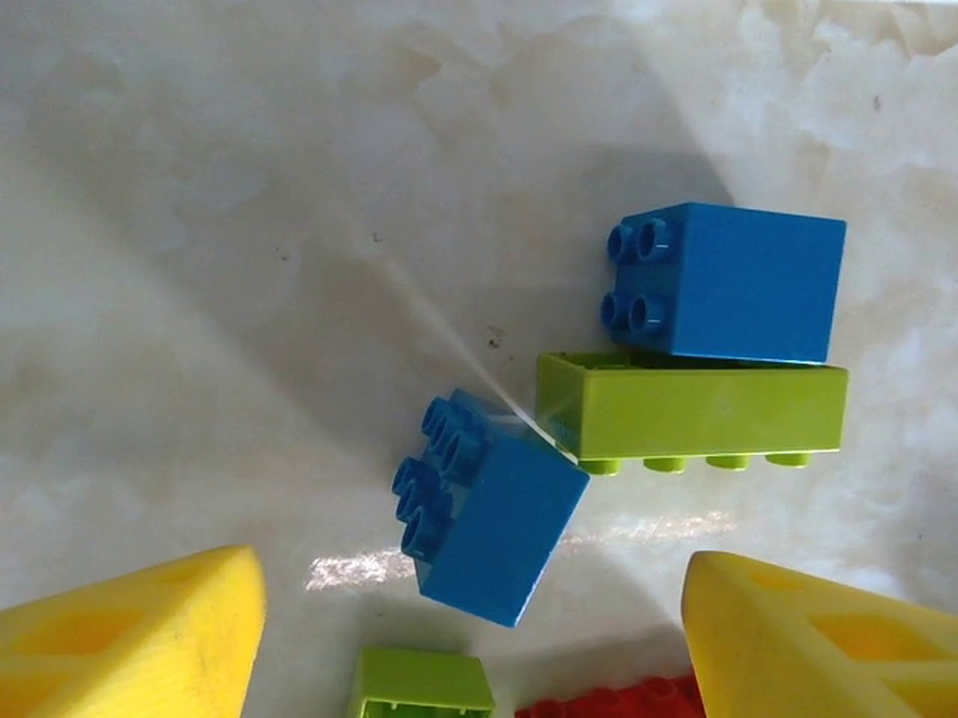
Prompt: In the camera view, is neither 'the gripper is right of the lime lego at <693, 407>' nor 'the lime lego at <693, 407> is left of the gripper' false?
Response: no

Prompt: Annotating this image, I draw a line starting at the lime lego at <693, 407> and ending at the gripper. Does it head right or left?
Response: left

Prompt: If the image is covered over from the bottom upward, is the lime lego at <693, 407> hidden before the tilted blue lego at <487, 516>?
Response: no

